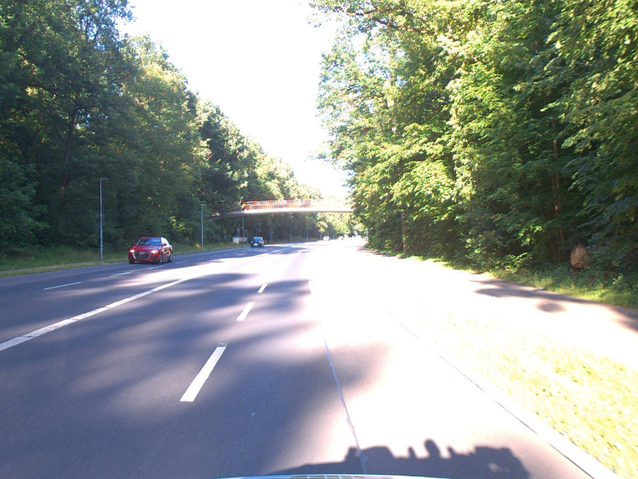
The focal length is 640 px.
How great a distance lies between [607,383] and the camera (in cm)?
683

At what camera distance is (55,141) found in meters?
52.5

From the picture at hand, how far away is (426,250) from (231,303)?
31943mm

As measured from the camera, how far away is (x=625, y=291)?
15.1 m

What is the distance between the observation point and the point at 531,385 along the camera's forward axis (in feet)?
22.5

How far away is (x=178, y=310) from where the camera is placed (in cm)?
1318

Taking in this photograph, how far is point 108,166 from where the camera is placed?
42.9 meters

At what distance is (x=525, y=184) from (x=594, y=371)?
55.2 feet

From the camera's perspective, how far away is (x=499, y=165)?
2106 centimetres

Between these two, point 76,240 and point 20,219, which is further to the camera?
point 76,240

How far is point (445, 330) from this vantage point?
35.6 feet

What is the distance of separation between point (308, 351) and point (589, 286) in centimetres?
1089

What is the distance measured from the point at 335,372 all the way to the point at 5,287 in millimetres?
13924

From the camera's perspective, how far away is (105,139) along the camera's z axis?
1672 inches

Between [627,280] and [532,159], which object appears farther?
[532,159]

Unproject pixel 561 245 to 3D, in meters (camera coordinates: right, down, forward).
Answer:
(8.62, 0.19, 23.04)

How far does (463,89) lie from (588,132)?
13762 millimetres

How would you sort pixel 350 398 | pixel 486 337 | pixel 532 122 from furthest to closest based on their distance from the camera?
pixel 532 122
pixel 486 337
pixel 350 398

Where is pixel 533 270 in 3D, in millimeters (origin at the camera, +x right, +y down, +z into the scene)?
(7596, 1034, 22968)

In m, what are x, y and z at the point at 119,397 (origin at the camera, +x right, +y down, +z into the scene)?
(-1.91, 1.44, 6.14)

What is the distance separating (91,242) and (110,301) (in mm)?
35576

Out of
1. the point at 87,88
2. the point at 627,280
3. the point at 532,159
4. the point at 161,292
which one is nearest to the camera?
the point at 627,280
